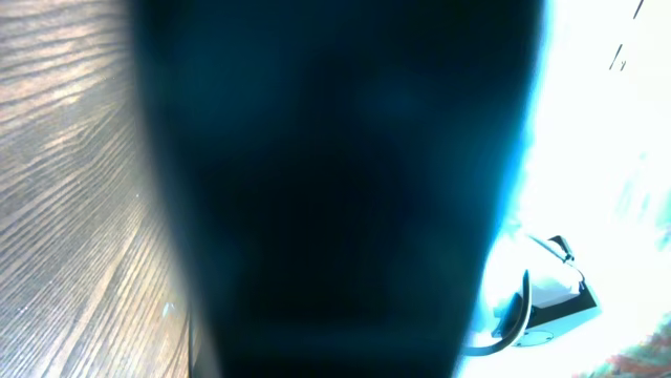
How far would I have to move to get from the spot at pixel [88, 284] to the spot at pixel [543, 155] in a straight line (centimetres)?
It's about 108.9 centimetres.

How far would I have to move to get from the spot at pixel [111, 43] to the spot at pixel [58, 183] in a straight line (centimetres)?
It's about 11.1 centimetres.

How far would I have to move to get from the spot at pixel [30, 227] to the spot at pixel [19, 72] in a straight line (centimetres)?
It's about 8.0 centimetres.

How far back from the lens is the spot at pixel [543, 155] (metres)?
The camera is 0.982 metres from the spot at pixel [543, 155].

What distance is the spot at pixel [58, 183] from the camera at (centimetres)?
The spot at pixel [58, 183] sits about 19.6 centimetres away.

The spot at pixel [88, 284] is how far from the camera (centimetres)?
About 22.0 centimetres.

